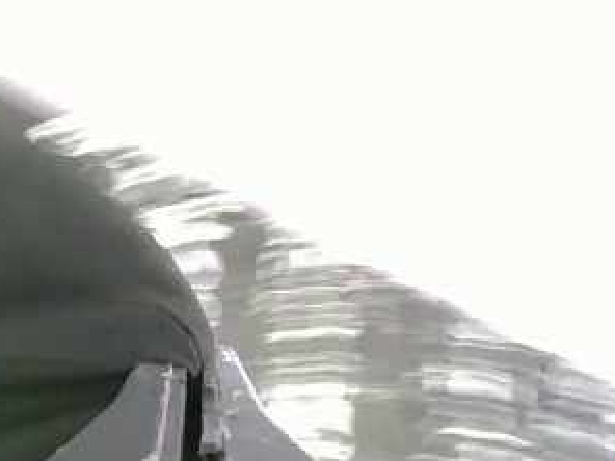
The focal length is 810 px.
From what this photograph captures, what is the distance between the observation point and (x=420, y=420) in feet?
2.44

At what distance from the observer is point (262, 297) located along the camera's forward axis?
0.70 metres

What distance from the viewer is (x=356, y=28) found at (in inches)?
21.61

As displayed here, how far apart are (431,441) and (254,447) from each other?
67.7 centimetres

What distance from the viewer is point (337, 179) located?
69.2 centimetres

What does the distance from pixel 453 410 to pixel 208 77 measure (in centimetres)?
39.0

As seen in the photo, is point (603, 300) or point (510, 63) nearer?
point (510, 63)

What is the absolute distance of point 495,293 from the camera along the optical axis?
80.9 cm

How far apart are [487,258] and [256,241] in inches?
8.30

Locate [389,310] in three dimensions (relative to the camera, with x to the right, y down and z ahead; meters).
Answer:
(0.076, 0.076, 0.781)

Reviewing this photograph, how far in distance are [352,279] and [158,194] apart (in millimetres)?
204

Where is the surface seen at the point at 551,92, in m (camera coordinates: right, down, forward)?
(0.164, -0.094, 0.578)

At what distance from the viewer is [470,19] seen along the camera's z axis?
53.4cm

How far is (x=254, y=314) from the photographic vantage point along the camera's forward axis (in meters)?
0.69

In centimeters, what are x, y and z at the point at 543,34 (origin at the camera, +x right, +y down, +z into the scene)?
(14.7, -12.4, 53.7)

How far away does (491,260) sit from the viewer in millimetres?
761

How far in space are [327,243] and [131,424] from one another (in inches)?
26.47

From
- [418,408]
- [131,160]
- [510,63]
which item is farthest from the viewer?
[418,408]

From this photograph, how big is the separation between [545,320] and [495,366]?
0.07m

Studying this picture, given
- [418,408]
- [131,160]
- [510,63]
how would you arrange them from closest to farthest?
1. [510,63]
2. [131,160]
3. [418,408]

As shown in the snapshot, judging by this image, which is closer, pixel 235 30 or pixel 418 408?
pixel 235 30

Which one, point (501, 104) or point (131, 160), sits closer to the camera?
point (501, 104)

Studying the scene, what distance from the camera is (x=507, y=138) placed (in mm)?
622
